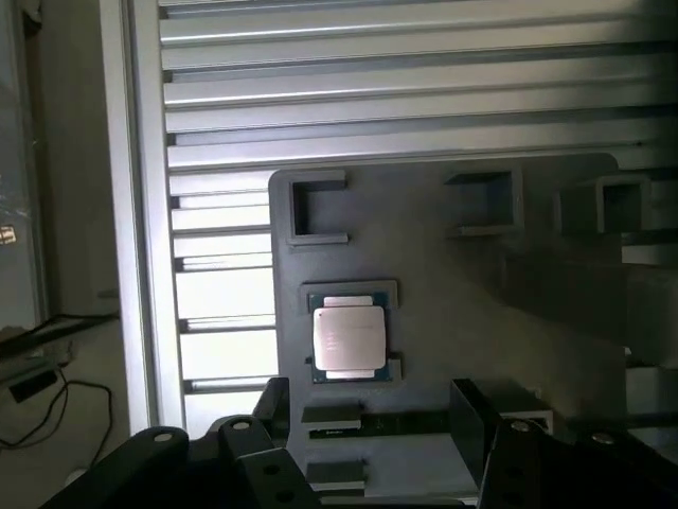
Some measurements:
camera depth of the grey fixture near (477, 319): 25.6 centimeters
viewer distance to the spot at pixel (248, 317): 26.5 centimeters
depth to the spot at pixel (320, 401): 25.5 centimeters
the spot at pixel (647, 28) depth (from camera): 25.5 centimeters
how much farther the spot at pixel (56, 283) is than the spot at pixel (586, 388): 81.6 centimeters
